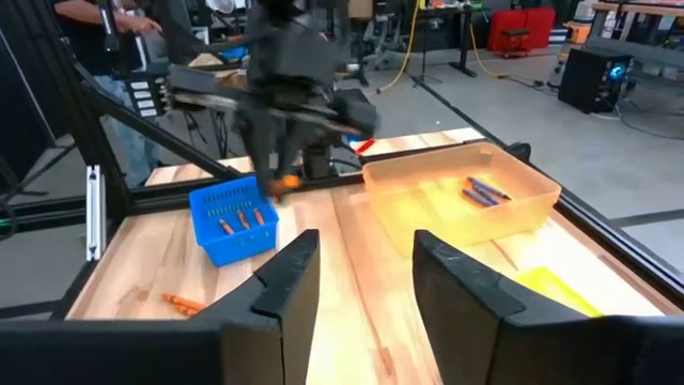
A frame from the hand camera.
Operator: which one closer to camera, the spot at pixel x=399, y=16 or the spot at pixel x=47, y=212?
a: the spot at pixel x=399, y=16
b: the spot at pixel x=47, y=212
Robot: b
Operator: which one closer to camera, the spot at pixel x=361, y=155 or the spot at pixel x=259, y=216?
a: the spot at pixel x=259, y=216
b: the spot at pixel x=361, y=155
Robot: a
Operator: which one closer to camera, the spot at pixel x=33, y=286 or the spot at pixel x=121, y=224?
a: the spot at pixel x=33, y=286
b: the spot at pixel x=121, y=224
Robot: b
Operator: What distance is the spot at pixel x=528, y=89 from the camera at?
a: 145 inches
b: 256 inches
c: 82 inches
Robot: a
